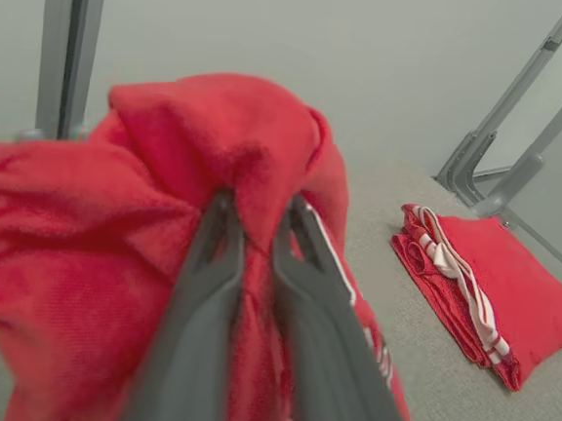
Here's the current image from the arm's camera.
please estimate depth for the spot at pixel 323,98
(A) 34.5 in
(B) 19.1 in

A

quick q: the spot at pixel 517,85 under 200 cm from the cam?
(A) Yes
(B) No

A

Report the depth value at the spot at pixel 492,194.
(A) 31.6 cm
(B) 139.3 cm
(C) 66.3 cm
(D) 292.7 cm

B

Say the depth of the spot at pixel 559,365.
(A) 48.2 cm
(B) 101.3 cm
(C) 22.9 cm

A

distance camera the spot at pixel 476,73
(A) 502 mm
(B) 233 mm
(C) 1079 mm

C

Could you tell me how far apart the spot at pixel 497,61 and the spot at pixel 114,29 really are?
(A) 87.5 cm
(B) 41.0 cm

A

